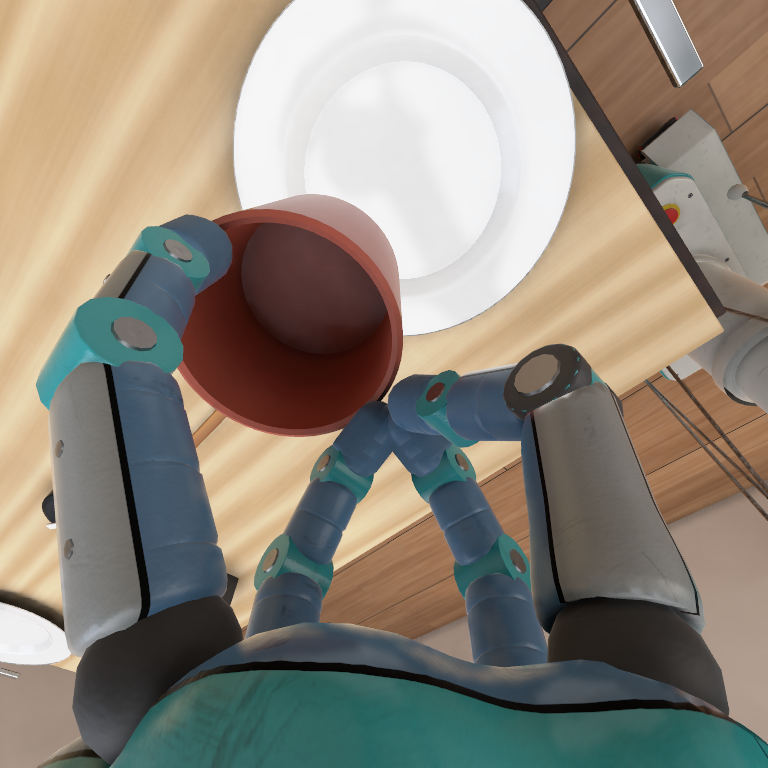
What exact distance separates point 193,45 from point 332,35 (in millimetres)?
94

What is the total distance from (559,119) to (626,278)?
0.480 ft

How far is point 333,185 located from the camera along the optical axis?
308mm

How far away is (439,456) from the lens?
0.376ft

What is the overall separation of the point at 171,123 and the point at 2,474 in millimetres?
476

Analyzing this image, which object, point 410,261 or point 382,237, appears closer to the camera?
point 382,237

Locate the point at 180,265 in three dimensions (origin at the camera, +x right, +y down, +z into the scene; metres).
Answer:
(-0.039, -0.023, 0.079)

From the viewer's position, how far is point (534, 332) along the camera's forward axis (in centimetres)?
38.0

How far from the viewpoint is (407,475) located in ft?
1.608

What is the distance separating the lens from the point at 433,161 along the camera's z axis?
29.8 cm

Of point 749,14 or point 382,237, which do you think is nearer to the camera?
point 382,237

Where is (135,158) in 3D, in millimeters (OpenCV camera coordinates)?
(-183, -166, 304)

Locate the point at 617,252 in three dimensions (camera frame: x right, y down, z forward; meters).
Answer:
(0.191, -0.108, 0.338)

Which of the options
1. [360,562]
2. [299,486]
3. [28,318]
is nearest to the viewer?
[28,318]

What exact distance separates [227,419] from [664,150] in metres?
1.000

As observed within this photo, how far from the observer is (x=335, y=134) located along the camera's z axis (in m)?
0.289

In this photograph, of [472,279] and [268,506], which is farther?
[268,506]

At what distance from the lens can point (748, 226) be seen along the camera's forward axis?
2.996 feet

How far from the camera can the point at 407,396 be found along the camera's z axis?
0.104 metres

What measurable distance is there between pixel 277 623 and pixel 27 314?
43.4 centimetres

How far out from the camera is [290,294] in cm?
16.2

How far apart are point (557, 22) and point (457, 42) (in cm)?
82.4

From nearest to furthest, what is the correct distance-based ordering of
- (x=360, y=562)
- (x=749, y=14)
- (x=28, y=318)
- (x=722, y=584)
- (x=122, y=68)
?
(x=122, y=68) → (x=28, y=318) → (x=749, y=14) → (x=722, y=584) → (x=360, y=562)
